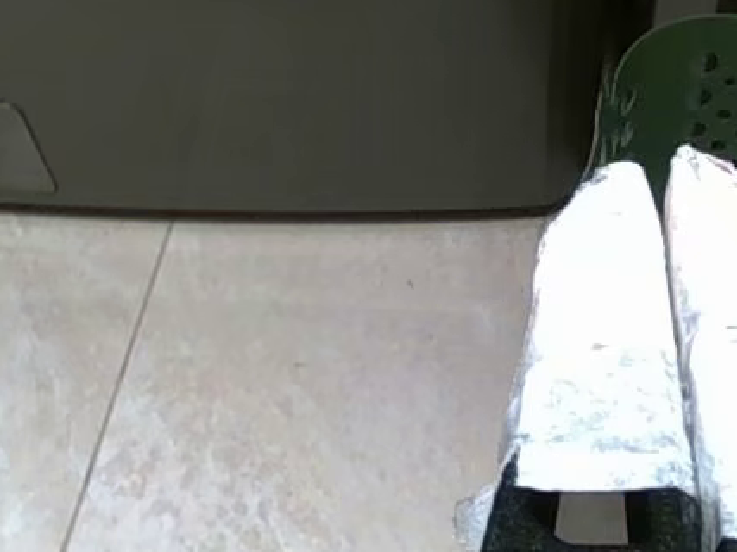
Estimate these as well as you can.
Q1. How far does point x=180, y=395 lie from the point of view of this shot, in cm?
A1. 97.4 cm

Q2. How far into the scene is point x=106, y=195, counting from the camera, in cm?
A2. 106.1 cm

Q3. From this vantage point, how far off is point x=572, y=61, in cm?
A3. 89.1 cm

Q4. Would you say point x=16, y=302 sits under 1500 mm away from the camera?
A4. yes

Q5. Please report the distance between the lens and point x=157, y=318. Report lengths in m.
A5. 1.024 m

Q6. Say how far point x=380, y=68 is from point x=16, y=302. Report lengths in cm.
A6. 39.8 cm

